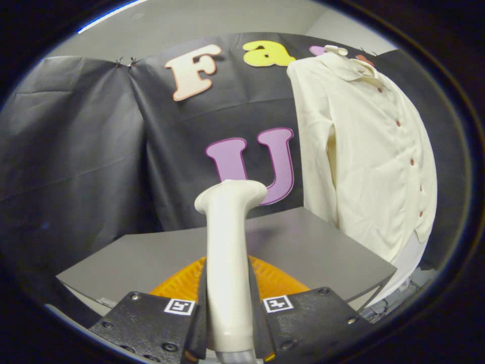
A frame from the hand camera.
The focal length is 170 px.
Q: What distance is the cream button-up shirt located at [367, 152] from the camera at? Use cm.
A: 22.0 cm
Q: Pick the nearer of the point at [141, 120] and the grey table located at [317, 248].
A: the grey table located at [317, 248]
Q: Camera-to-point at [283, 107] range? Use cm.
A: 51.3 cm
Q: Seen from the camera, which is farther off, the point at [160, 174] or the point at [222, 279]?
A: the point at [160, 174]
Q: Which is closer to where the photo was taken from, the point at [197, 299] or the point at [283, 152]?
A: the point at [197, 299]
